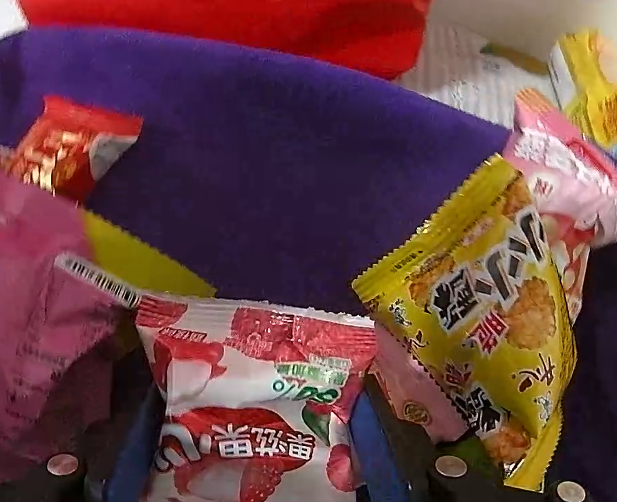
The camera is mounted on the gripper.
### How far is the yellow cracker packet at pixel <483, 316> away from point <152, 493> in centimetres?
As the crow flies, the yellow cracker packet at pixel <483, 316> to point <152, 493> is 10 cm.

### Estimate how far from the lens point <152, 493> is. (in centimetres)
Seen from the camera, point <152, 493> lies at a depth of 9 cm.

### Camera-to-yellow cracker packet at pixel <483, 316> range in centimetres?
From the viewpoint of this photo, the yellow cracker packet at pixel <483, 316> is 11 cm away.

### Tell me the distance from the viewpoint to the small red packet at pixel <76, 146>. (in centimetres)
Along the camera's viewing axis, the small red packet at pixel <76, 146> is 15 cm out.

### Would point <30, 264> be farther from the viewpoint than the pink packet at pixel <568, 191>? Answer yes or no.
no

